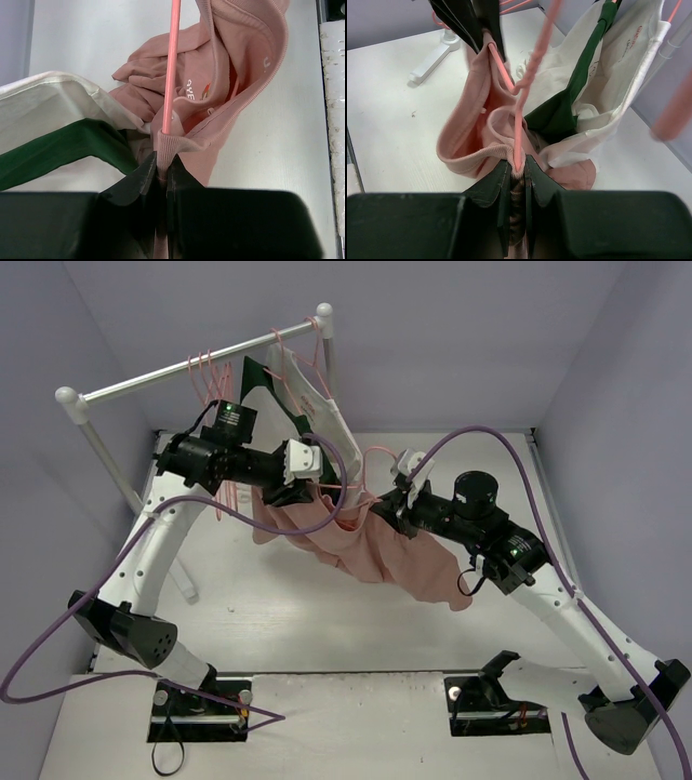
(1) How much space is there between your fingertips and the ribbing at pixel [482, 153]? A rough figure will do.
Solution: 1 in
